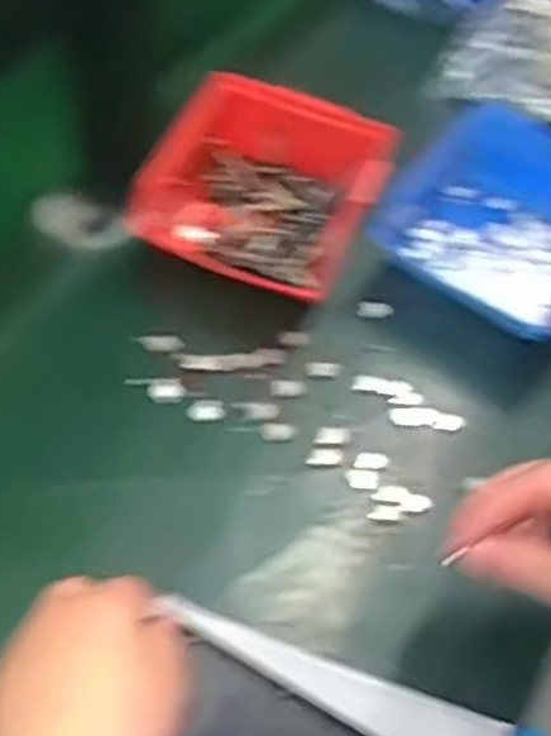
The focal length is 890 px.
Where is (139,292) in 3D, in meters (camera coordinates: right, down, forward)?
(-0.080, -0.044, 0.517)

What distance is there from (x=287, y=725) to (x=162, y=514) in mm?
141

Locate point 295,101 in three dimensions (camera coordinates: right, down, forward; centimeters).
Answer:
(1.2, -16.7, 56.5)

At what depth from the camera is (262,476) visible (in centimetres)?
48.9

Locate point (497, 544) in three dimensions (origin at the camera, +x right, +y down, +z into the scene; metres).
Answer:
(0.092, 0.074, 0.378)

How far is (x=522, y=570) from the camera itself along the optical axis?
376mm

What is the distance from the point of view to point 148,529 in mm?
492

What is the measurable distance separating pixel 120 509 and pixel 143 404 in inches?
2.37

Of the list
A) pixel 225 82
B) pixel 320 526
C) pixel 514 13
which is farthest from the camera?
pixel 514 13

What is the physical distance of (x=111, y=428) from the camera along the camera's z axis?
0.492 m

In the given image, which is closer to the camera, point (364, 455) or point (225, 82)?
point (364, 455)

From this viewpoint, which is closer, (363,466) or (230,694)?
(230,694)

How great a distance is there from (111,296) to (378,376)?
162mm

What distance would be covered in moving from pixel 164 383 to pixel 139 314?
0.151ft

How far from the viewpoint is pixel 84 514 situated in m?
0.492

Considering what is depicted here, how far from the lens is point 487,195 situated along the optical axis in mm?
610

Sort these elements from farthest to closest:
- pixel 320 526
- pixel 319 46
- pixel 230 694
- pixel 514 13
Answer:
pixel 319 46 > pixel 514 13 > pixel 320 526 > pixel 230 694

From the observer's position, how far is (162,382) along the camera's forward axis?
50.7 centimetres

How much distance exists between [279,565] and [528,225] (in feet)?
0.950

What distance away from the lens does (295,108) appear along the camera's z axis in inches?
22.29

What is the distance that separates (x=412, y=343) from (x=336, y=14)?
336 millimetres

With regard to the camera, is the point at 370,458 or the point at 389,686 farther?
the point at 370,458

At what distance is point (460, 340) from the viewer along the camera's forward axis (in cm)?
55.2
